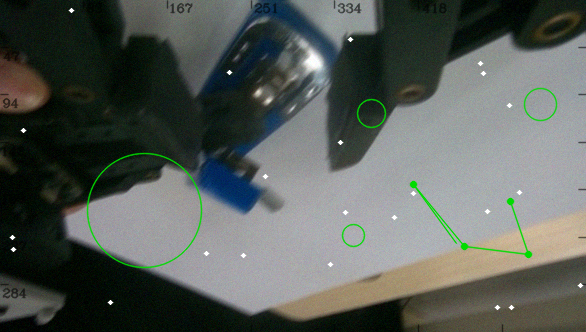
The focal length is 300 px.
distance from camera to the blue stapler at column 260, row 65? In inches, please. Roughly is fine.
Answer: 6
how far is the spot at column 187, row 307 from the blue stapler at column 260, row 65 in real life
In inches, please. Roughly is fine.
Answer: 26
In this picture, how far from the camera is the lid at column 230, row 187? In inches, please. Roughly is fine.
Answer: 6
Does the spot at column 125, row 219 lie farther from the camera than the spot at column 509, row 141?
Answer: yes
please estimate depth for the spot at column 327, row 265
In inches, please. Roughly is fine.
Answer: 14
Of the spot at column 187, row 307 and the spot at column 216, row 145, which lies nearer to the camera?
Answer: spot at column 216, row 145
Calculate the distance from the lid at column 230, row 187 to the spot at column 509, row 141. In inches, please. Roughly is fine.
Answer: 7
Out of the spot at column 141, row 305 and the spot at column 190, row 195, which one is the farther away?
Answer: spot at column 141, row 305
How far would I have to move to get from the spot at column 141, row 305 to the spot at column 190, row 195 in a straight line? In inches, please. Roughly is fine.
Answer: 17
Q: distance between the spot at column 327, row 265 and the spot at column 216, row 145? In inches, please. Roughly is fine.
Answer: 10
